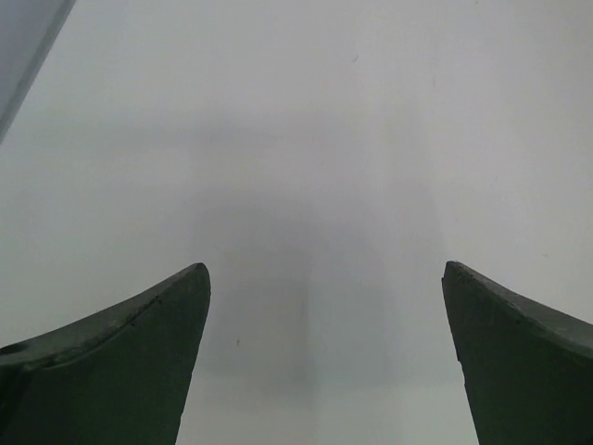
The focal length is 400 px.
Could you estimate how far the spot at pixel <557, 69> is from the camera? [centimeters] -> 29 cm
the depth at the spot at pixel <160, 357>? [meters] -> 0.11 m
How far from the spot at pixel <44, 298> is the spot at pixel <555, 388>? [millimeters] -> 251 mm
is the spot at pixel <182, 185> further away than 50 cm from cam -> no
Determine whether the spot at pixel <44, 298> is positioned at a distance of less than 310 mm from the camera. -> yes
